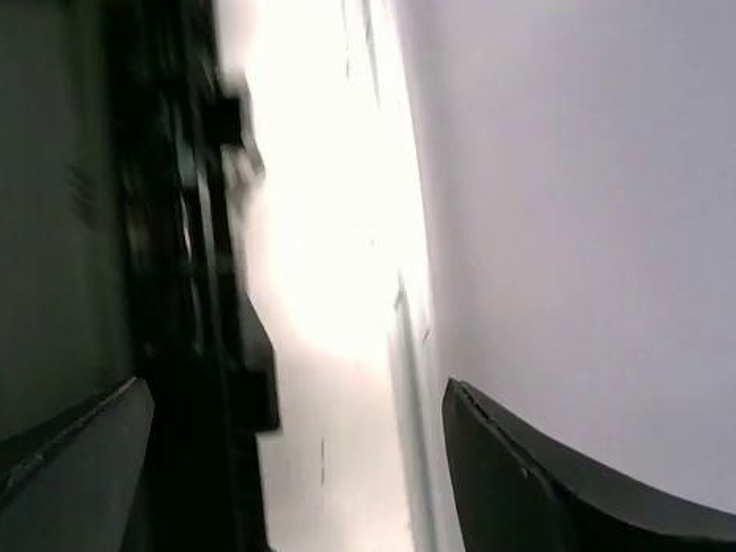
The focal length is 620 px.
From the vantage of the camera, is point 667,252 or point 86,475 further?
point 667,252

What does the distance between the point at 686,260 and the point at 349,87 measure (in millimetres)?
234

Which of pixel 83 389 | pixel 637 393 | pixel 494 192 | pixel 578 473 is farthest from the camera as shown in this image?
pixel 494 192

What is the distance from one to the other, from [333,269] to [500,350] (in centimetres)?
11.5

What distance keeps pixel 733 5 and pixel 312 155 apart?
0.23 metres

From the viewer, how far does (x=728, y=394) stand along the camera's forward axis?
235mm

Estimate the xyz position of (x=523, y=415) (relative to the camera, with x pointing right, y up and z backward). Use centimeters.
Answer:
(9.1, -8.2, -36.7)

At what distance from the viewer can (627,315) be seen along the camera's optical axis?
279mm

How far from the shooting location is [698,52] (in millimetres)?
230

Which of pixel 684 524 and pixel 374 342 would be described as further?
pixel 374 342

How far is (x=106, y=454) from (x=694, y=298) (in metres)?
0.22

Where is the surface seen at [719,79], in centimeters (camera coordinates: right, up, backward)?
(11.9, 6.6, -22.4)

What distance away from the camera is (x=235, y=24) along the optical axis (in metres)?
0.38

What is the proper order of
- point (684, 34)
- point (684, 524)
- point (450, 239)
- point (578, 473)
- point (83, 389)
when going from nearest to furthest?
point (684, 524), point (578, 473), point (83, 389), point (684, 34), point (450, 239)

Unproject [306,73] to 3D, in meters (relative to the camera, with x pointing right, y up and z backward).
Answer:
(-0.039, 0.125, -0.392)

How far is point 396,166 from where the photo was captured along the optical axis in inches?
16.40

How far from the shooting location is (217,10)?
375 millimetres

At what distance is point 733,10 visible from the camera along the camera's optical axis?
21.7 centimetres

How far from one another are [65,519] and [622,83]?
0.26 meters

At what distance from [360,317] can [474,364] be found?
0.269 feet

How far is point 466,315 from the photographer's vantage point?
16.19 inches

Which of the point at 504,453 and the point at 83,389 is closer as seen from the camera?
the point at 504,453

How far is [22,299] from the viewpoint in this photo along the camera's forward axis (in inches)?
7.37
